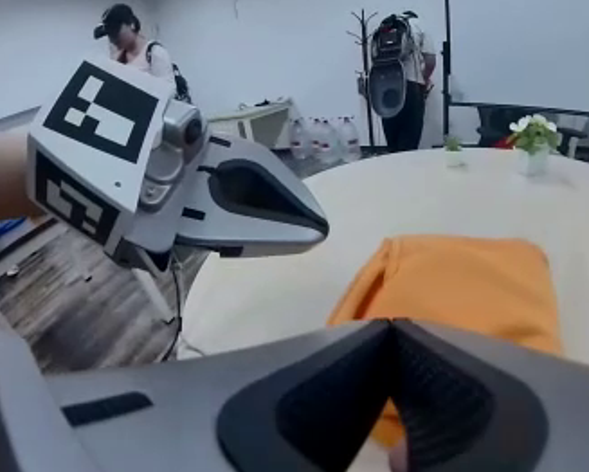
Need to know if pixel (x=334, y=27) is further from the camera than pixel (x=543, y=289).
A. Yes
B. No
A
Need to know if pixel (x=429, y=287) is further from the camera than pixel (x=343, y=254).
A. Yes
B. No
B
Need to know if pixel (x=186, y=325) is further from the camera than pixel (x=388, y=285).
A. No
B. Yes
B
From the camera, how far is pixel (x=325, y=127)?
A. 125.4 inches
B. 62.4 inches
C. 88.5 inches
A
